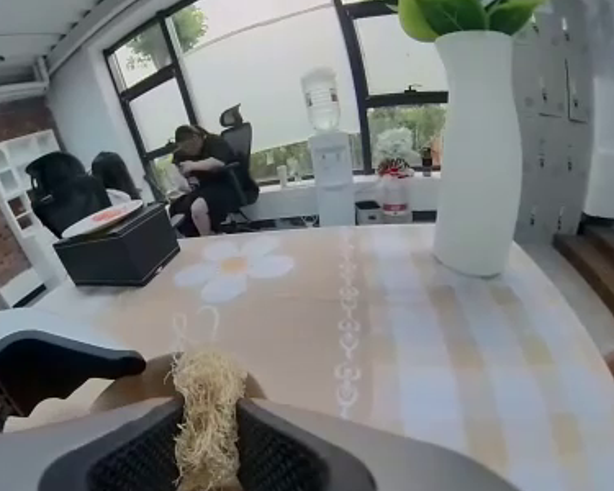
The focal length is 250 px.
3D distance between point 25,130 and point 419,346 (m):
4.11
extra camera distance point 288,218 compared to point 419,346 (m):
2.28
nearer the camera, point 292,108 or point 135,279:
point 135,279
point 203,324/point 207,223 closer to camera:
point 203,324
